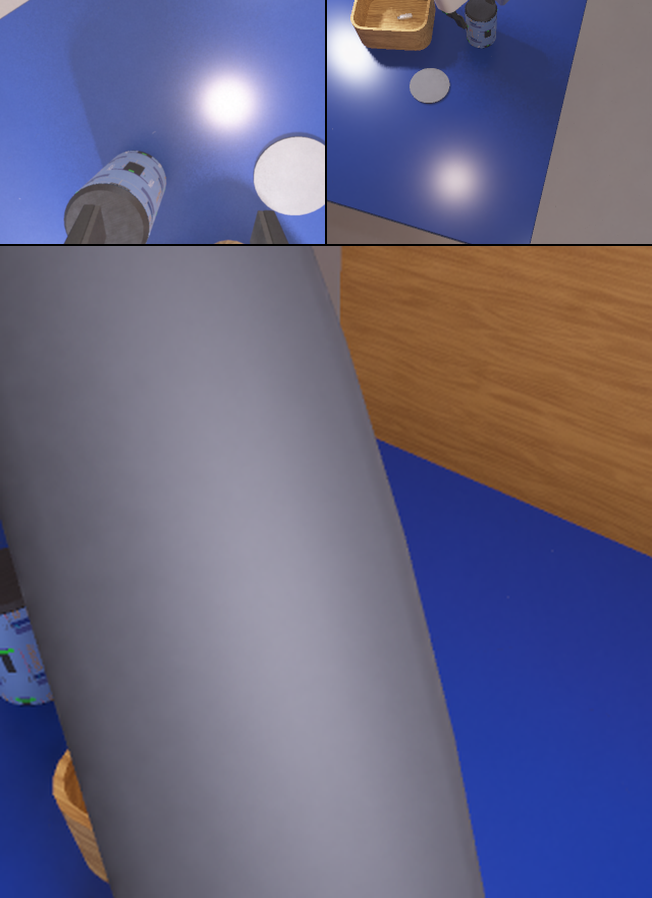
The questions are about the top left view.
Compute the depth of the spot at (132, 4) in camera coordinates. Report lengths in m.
Roughly 0.301 m.
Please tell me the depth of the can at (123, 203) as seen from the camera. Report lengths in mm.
Around 220 mm.
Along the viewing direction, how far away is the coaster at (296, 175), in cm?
It's 29.9 cm away.
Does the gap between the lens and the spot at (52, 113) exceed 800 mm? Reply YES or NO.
NO.
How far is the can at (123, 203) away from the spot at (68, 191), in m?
Looks like 0.157 m.
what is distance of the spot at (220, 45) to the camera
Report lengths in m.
It's 0.294 m away.
